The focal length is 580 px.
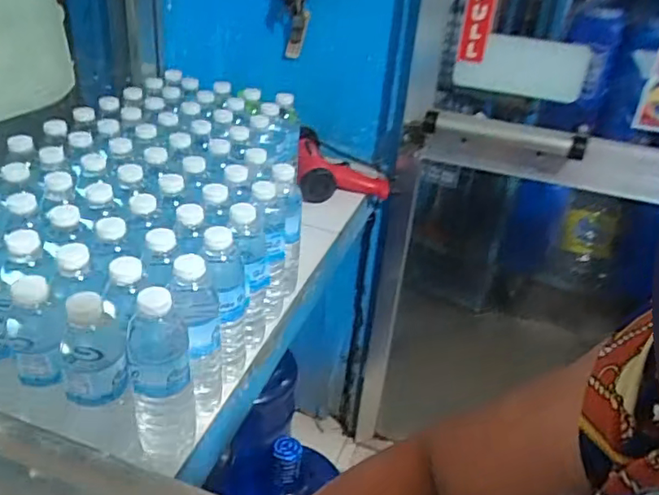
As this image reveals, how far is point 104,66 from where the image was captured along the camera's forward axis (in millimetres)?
1152

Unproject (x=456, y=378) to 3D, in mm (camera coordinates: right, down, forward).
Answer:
(529, 546, 2432)

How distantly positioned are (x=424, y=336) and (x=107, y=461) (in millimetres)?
1895

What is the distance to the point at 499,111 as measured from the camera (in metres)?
1.816

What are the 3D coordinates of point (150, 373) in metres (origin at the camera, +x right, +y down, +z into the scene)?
(-0.174, 0.123, 0.558)

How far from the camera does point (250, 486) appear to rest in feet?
3.463

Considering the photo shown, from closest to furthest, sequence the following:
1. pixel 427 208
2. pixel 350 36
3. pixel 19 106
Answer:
1. pixel 19 106
2. pixel 350 36
3. pixel 427 208

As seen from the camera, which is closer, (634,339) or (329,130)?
(634,339)

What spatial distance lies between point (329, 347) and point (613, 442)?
1277 millimetres

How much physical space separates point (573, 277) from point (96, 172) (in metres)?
2.062

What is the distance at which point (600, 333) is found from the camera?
2.477 metres

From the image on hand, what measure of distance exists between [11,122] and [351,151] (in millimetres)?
693

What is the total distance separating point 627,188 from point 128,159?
88.6cm

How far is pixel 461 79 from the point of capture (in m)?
1.098

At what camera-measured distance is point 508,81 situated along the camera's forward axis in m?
1.092

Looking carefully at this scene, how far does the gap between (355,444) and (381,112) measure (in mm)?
997

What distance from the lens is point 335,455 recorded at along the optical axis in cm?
171.7

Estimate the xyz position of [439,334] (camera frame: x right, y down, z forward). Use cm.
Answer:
(45.0, 35.4, 237.5)

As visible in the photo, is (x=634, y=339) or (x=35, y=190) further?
(x=35, y=190)

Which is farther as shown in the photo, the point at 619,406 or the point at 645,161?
the point at 645,161

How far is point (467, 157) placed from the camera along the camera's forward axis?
46.16 inches

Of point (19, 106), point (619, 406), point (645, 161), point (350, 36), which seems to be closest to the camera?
point (619, 406)

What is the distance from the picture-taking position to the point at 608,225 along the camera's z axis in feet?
7.544
